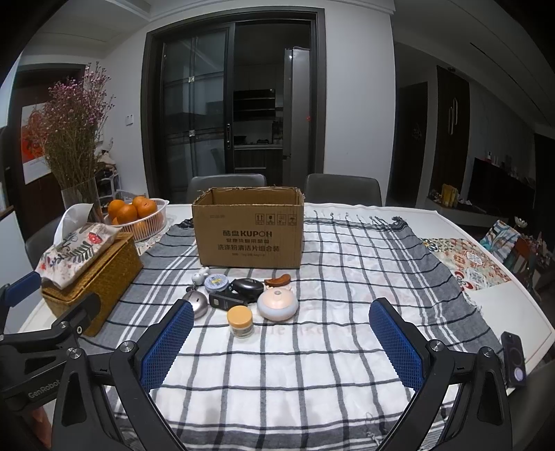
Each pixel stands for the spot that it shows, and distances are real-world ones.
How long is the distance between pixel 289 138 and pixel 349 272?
1.554m

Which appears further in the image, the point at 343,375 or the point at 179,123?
the point at 179,123

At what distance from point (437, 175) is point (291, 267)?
9.480 feet

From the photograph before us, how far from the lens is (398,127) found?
141.3 cm

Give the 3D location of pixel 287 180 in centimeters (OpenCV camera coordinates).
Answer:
(6.5, -52.2, 187.8)

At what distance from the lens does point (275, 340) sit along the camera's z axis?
0.309m

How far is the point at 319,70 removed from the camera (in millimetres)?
1206

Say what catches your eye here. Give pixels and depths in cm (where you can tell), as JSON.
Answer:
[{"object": "open cardboard box", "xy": [248, 230], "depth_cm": 42.5}, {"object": "pink-white round pot", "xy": [277, 304], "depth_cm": 33.9}, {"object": "orange lid", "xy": [239, 320], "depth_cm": 29.9}, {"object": "black phone", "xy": [514, 357]}, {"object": "black oval case", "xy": [247, 288], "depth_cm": 37.0}, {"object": "white figurine", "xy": [199, 276], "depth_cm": 40.9}]

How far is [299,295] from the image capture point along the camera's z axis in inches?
15.77

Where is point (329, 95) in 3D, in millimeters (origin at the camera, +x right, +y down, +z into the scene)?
(363, -1064, 1305)

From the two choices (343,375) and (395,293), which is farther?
(395,293)

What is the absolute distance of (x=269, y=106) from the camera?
3127 millimetres

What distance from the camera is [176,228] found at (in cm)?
63.5

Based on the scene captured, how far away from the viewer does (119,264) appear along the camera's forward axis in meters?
0.362

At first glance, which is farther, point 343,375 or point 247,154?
point 247,154

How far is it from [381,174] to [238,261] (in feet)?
5.177

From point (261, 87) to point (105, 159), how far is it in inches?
105.75

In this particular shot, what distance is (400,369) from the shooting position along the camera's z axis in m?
0.068
